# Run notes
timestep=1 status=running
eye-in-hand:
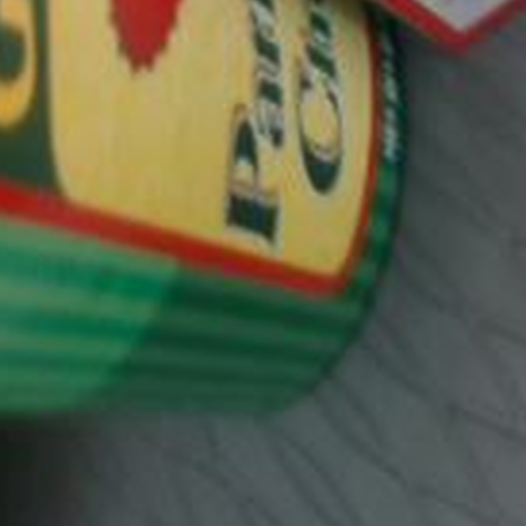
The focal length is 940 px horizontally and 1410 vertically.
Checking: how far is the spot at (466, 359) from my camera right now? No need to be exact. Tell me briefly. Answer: From the lens, the spot at (466, 359) is about 142mm away.
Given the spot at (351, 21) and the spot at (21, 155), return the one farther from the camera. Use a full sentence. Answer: Of the two, the spot at (351, 21) and the spot at (21, 155), the farther is the spot at (351, 21).
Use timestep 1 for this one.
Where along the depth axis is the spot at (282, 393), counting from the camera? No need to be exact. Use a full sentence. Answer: The spot at (282, 393) has a depth from the camera of 151mm.
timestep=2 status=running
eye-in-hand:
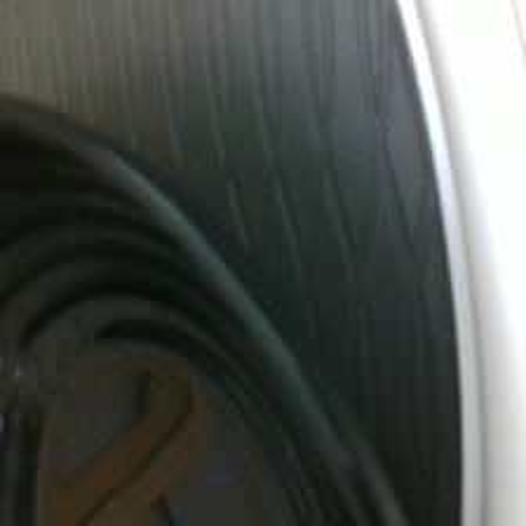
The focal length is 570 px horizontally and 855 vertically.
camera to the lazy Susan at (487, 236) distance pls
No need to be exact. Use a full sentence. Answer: The lazy Susan at (487, 236) lies at roughly 94mm from the camera.
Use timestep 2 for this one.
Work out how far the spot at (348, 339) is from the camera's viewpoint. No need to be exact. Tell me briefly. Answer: The spot at (348, 339) appears at a camera distance of 107mm.
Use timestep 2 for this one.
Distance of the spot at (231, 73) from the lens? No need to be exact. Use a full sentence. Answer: Looking through the camera, the spot at (231, 73) is about 109mm away.
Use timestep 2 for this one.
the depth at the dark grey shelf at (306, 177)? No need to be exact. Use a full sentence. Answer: The distance between the lens and the dark grey shelf at (306, 177) is 106mm.
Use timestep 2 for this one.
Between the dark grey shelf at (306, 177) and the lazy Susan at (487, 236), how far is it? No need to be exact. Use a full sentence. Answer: From the lazy Susan at (487, 236) to the dark grey shelf at (306, 177) it is 32mm.
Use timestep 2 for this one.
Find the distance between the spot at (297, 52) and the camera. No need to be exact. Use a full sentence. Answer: From where the picture was taken, the spot at (297, 52) is about 104mm away.
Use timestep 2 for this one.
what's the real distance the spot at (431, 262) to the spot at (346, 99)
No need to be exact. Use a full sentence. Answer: The 3D distance between the spot at (431, 262) and the spot at (346, 99) comes to 24mm.
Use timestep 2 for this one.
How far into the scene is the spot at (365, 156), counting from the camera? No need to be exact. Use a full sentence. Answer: Seen from the camera, the spot at (365, 156) lies at a depth of 101mm.
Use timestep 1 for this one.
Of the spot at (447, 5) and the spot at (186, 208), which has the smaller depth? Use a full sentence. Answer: Between the spot at (447, 5) and the spot at (186, 208), the lens is nearest to the spot at (186, 208).
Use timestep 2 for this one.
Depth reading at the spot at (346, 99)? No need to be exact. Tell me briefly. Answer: The spot at (346, 99) sits 101mm from the camera.
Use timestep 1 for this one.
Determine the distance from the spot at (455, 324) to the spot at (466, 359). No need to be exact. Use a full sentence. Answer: As the crow flies, the spot at (455, 324) to the spot at (466, 359) is 4mm.
